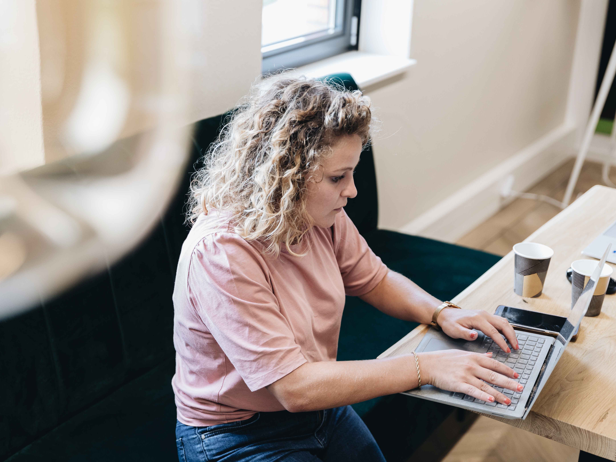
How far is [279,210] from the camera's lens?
3.68 ft

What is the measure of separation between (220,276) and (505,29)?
8.43 ft

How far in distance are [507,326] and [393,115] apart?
150 centimetres

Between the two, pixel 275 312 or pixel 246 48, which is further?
pixel 246 48

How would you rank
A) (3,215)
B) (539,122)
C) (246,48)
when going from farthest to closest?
(539,122) > (246,48) > (3,215)

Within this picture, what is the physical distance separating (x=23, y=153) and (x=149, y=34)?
1.35ft

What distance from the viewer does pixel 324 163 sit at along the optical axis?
112 centimetres

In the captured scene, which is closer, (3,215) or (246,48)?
(3,215)

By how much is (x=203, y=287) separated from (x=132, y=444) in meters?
0.46

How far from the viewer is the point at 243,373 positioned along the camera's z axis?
108 cm

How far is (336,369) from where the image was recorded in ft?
3.68

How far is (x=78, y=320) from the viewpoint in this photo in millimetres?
1422

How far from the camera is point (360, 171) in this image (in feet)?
7.22

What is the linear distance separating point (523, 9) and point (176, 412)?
273 cm

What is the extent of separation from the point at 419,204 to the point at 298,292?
6.11 ft

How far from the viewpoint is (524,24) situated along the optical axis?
3342mm

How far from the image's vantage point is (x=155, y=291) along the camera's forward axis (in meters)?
1.59

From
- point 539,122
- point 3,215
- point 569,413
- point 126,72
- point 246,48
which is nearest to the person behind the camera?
point 569,413

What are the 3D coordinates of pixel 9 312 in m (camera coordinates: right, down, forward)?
(-0.58, 0.16, 1.30)

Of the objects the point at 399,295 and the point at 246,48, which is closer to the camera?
the point at 399,295

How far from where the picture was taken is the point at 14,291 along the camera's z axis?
51.6 inches

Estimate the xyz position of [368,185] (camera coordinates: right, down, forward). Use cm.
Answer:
(20, -15, 224)

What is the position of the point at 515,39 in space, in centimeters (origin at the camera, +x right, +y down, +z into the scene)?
(102, -94, 331)
